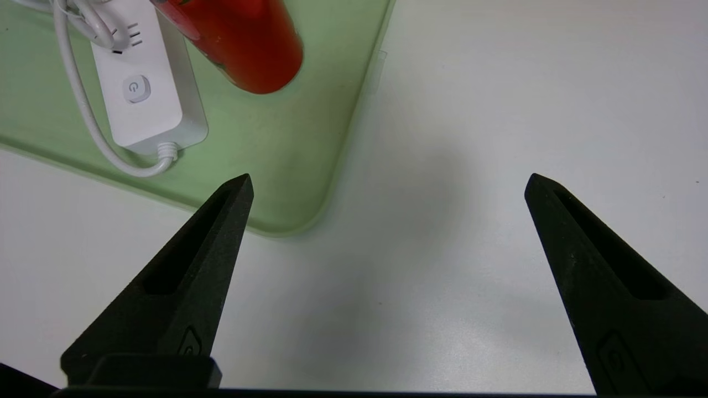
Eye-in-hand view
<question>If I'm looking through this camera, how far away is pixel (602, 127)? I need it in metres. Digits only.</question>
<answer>0.217</answer>
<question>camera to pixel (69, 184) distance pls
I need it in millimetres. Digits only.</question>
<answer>256</answer>
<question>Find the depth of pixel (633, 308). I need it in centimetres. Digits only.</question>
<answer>6.7</answer>
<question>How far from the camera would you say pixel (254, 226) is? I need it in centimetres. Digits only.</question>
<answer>23.4</answer>
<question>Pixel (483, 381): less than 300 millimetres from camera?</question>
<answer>yes</answer>
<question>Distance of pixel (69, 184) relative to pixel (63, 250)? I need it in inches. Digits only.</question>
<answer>1.8</answer>
